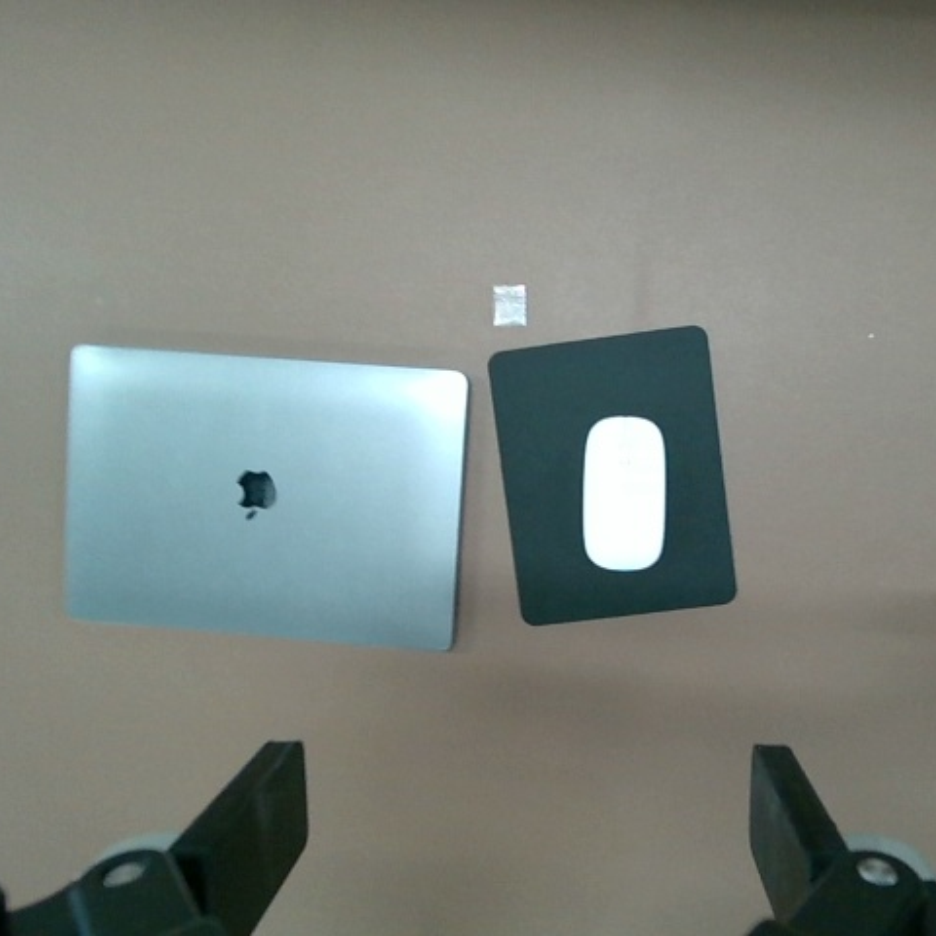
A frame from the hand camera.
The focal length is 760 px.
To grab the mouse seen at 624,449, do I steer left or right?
Right
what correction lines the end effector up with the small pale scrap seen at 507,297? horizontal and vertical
Left: 42mm / up: 159mm
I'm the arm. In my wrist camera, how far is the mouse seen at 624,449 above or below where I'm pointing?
Up: 48mm
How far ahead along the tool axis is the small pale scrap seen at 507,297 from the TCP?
Approx. 410mm
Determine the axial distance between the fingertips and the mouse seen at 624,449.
Approx. 397mm
